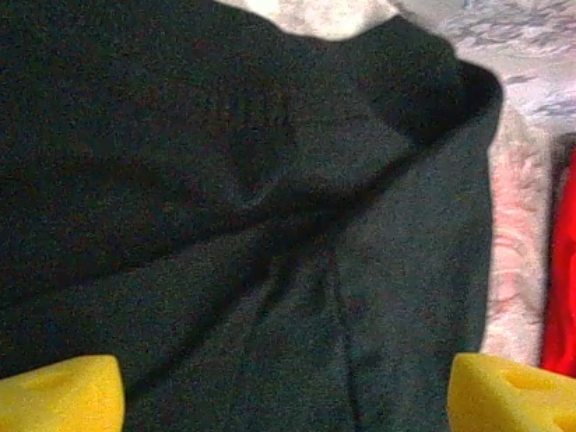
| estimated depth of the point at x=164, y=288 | 11.4 cm |
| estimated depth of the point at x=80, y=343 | 9.9 cm |
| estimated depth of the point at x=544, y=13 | 18.9 cm |
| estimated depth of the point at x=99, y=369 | 8.6 cm |
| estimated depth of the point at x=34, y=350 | 9.3 cm |
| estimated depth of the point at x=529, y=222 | 32.2 cm |
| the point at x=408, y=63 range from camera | 18.7 cm |
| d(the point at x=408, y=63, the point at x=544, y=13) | 5.2 cm |
